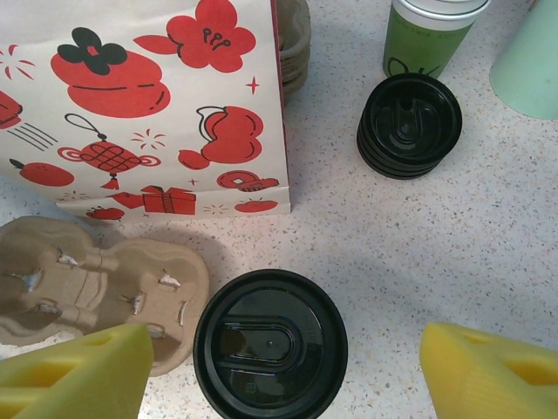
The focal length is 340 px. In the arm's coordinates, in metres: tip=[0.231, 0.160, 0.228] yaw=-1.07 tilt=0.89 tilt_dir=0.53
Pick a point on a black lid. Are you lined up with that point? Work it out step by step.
Black lid: at (270, 345)
Going straight down, the gripper lands at: (292, 355)
Offset right in the image ≈ -0.012 m
Offset up in the image ≈ 0.005 m
Image right, in the arm's axes = (cos(yaw), sin(yaw)) = (cos(-1.07), sin(-1.07)) = (0.480, -0.877)
Image up, in the arm's axes = (-sin(yaw), cos(yaw)) = (0.877, 0.480)
Move = offset right × image right + offset up × image up = -0.012 × (0.480, -0.877) + 0.005 × (0.877, 0.480) = (-0.001, 0.013) m
Target = tip + move = (0.231, 0.160) + (-0.001, 0.013) = (0.230, 0.173) m
Distance to move = √((-0.001)² + 0.013²) = 0.013 m
Lined up (within 0.02 m)? 0.013 < 0.02, so yes
